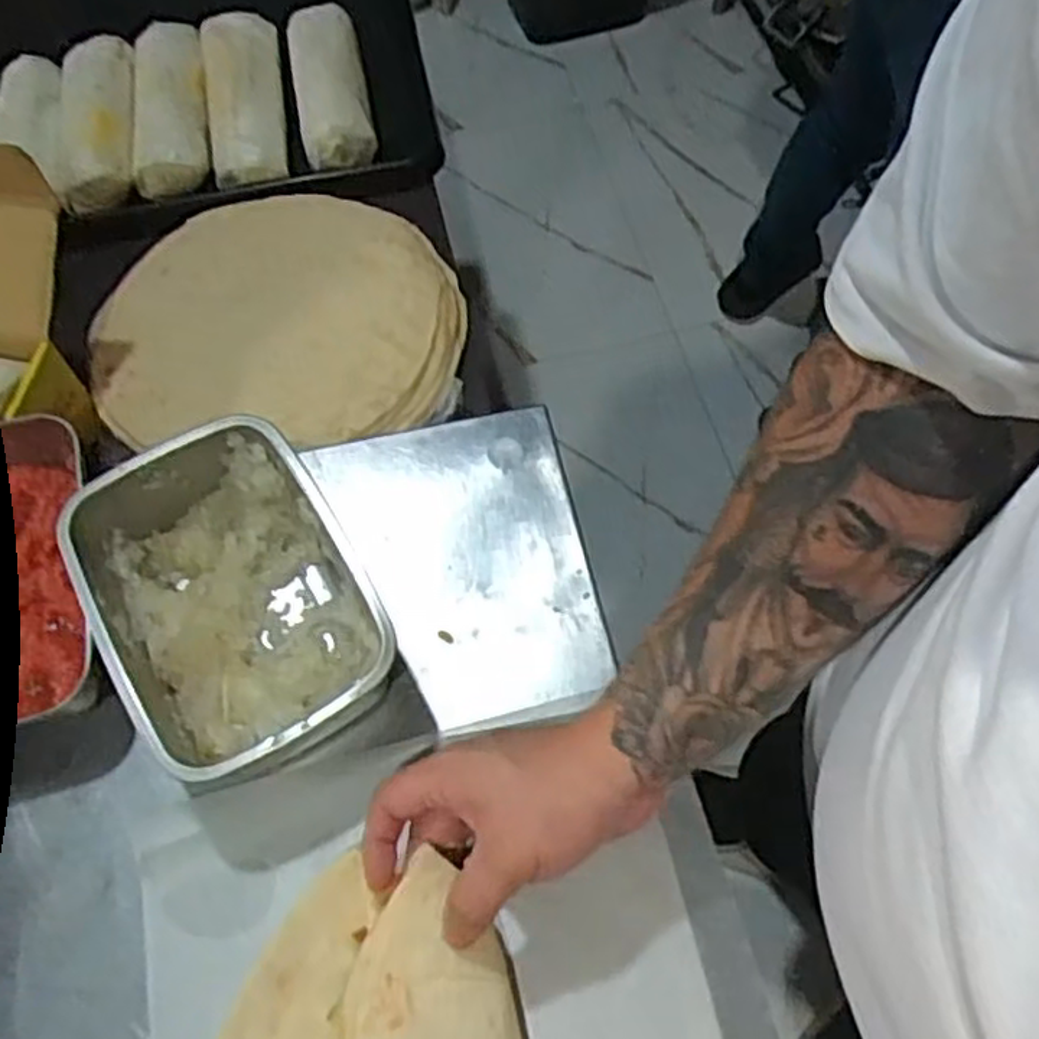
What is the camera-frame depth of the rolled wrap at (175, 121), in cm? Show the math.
Edges: (171, 22), (171, 197)
True size across the view ≈ 14.5 cm
Size in pixels = 197 - 22 = 175 px
Focal length ≈ 920 px
Distance from the camera = focal length × true size / size in pixels = 920 × 14.5 / 175 = 76.2 cm
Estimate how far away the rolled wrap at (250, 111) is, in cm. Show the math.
Edges: (236, 12), (253, 185)
True size across the view ≈ 14.5 cm
Size in pixels = √((253 - 236)² + (185 - 12)²) = 174 px
Distance from the camera = focal length × true size / size in pixels = 920 × 14.5 / 174 = 76.7 cm
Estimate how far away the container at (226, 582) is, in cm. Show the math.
Edges: (150, 450), (302, 756)
True size across the view ≈ 18.8 cm
Size in pixels = √((302 - 150)² + (756 - 450)²) = 342 px
Distance from the camera = focal length × true size / size in pixels = 920 × 18.8 / 342 = 50.6 cm
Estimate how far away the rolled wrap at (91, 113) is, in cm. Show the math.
Edges: (95, 36), (95, 213)
True size across the view ≈ 14.6 cm
Size in pixels = 213 - 36 = 177 px
Distance from the camera = focal length × true size / size in pixels = 920 × 14.6 / 177 = 75.9 cm
